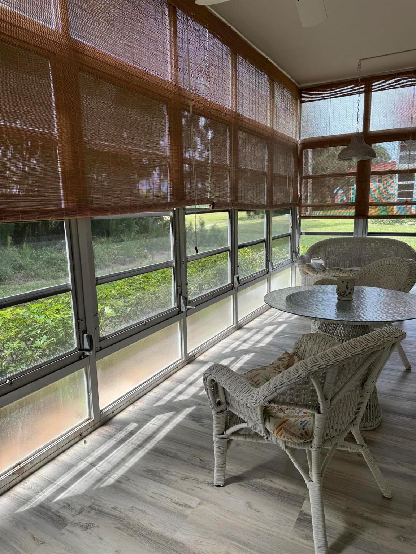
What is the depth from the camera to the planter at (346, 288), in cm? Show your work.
Opposite edges: (346, 276), (346, 301)
True size across the view ≈ 14.5 cm
Size in pixels = 301 − 276 = 25 px
Focal length ≈ 380 px
Depth = focal length × true size ÷ size in pixels = 380 × 14.5 ÷ 25 = 220.4 cm
